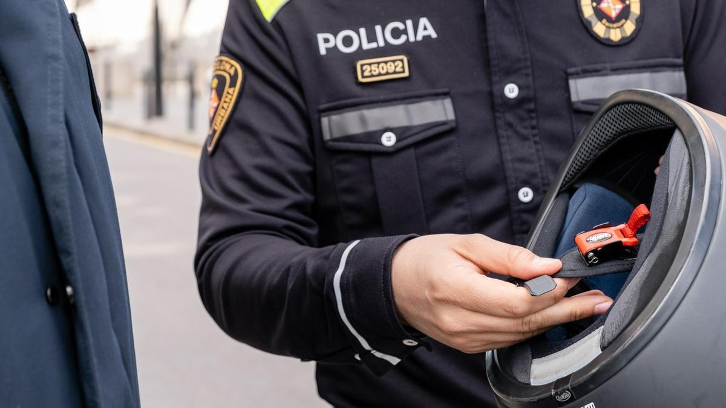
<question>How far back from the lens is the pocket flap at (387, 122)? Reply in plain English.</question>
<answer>About 50.5 inches from the camera.</answer>
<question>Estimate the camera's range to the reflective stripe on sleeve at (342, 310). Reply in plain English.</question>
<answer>It's 44.6 inches away.</answer>
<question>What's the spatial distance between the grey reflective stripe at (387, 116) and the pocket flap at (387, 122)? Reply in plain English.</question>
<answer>Estimated: 0.2 inches.</answer>
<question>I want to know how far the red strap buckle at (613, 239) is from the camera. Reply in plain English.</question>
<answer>Roughly 40.1 inches from the viewpoint.</answer>
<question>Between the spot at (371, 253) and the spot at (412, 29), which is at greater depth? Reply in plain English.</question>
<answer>It would be the spot at (412, 29).</answer>
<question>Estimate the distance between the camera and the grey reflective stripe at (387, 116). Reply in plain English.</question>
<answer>50.6 inches or so.</answer>
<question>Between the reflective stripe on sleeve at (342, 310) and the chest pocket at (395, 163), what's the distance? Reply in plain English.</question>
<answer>Best guess: 7.6 inches.</answer>
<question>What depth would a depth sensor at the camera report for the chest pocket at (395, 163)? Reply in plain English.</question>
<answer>50.1 inches or so.</answer>
